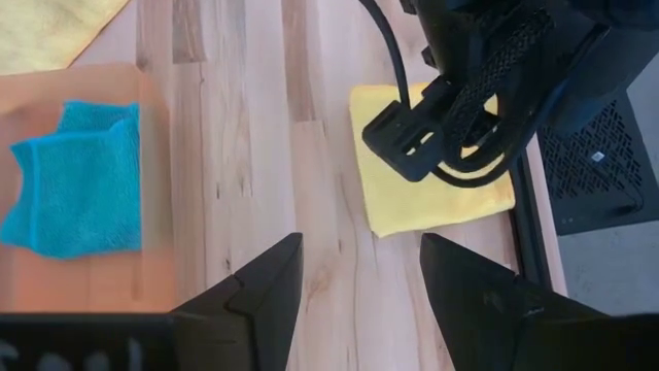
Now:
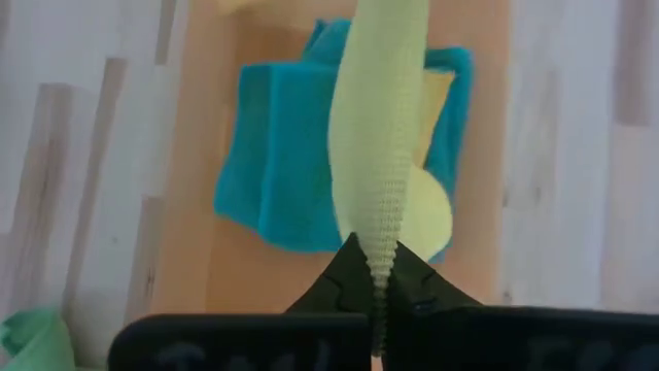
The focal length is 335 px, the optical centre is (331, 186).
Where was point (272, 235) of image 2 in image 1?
[42, 250]
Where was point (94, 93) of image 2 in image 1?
out of view
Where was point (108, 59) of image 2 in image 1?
out of view
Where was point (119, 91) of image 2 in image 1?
out of view
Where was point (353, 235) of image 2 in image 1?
on the gripper
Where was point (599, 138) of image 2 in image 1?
[283, 135]
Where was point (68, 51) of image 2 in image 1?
out of view
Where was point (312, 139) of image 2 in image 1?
[62, 181]
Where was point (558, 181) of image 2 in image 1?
[255, 172]
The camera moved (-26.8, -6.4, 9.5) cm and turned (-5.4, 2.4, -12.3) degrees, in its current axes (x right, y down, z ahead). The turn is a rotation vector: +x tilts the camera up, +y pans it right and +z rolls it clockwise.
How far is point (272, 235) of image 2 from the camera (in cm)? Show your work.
Same point in image 1: (42, 250)
Lens distortion: small
With the camera's turn undone = (42, 250) rotated by (5.4, -2.4, 12.3) degrees = (14, 154)
Disparity in x = 14 - 272 = -258 px
Pixels from centre = 14 - 331 = -317 px
Depth = (focal length * move right - pixels from centre * move ahead) / disparity = (335 * (-26.8) - (-317) * 9.5) / (-258) = (-8978 - (-3011.5)) / (-258) = -5966.5 / (-258) = 23.1 cm
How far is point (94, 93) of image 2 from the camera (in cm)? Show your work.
Same point in image 1: out of view, so can't triangulate
Depth by eye ~ 24.5 cm
